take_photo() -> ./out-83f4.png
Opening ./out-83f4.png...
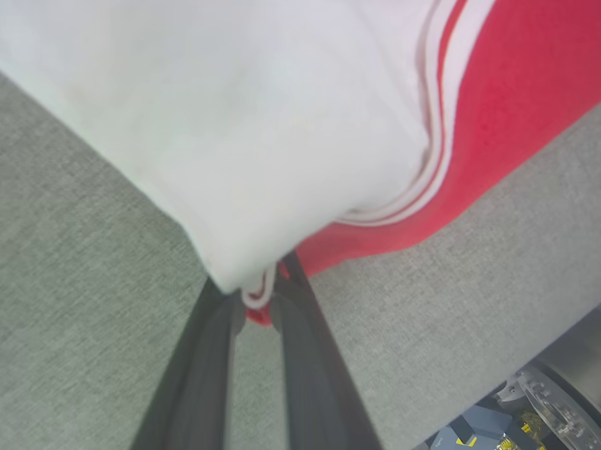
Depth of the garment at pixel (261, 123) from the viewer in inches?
Roughly 3.8 inches.
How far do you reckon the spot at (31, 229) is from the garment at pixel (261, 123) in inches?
Roughly 3.3 inches.
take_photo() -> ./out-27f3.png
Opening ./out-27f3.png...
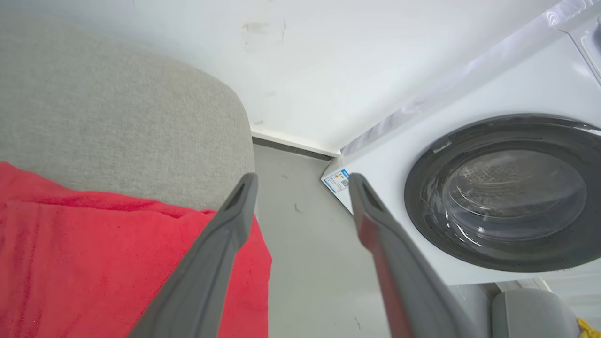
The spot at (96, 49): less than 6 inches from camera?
No.
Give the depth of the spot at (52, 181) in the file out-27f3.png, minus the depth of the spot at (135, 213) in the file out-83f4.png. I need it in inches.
3.1 inches.
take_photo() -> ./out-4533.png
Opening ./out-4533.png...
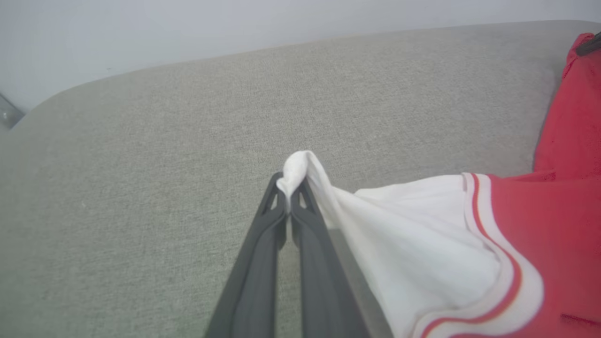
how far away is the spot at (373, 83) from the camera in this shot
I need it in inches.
Roughly 10.3 inches.
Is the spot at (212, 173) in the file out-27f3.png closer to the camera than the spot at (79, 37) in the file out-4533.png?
Yes.
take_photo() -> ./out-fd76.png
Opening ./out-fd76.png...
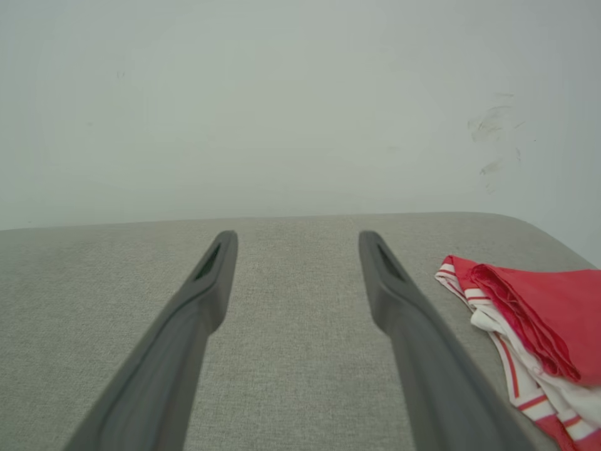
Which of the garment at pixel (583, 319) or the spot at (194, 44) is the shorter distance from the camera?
The garment at pixel (583, 319).
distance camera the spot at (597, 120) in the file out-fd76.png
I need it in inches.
Roughly 22.8 inches.
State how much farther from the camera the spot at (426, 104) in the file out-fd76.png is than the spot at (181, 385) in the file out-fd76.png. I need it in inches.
Roughly 20.7 inches.
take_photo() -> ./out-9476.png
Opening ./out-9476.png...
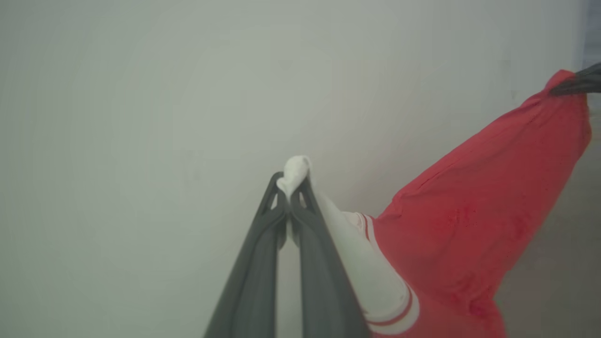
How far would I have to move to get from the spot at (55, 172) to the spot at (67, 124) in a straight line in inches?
Roughly 2.3 inches.
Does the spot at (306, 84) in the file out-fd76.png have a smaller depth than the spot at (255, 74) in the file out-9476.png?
No.
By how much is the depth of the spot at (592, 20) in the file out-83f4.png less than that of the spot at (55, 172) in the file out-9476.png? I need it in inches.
5.4 inches.
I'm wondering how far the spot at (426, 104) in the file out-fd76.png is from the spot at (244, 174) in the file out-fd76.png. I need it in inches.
Roughly 15.7 inches.
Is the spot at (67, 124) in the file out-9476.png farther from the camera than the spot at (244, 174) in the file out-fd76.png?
No.
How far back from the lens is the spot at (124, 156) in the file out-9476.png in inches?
Roughly 10.6 inches.
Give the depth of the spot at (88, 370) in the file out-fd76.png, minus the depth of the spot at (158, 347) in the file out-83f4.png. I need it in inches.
5.1 inches.
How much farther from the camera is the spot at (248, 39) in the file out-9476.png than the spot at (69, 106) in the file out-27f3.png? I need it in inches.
2.5 inches.
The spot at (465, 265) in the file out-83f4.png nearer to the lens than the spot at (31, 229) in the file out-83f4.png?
No.
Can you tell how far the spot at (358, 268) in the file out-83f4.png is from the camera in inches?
Roughly 4.9 inches.
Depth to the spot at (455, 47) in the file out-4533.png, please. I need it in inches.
Roughly 12.3 inches.
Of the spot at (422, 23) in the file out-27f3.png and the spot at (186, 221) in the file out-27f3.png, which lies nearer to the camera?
The spot at (186, 221) in the file out-27f3.png.
